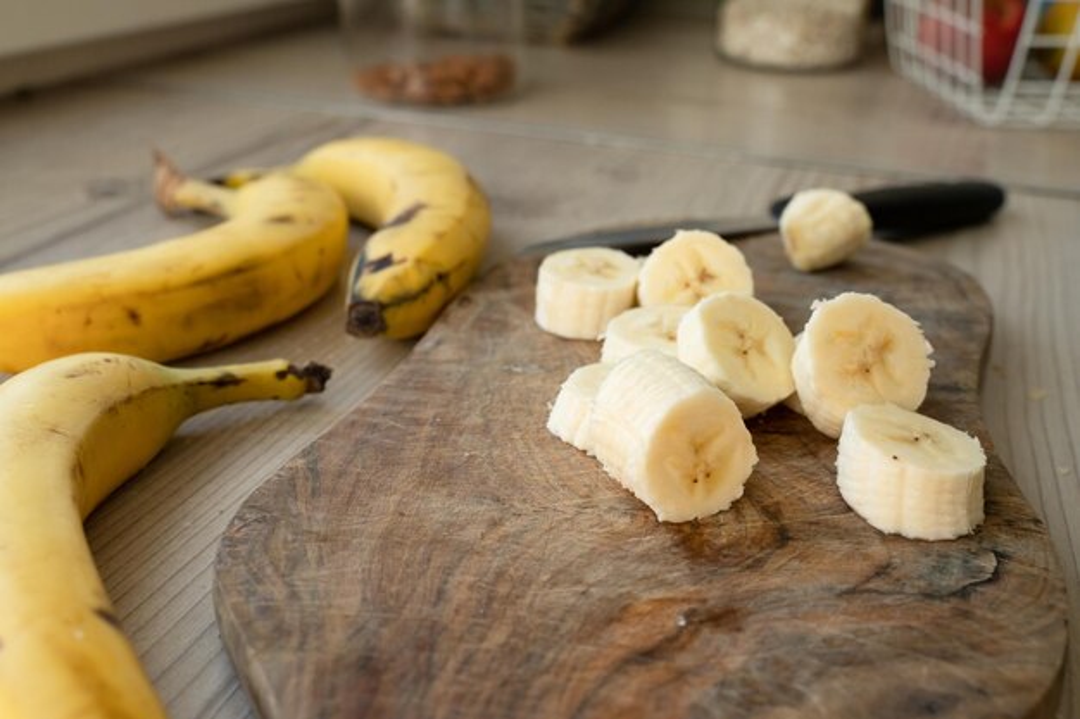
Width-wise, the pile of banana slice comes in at 12 cm.
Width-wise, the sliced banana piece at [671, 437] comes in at 3 cm.
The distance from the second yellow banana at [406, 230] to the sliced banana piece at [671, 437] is 15 cm.
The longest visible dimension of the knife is 17 cm.
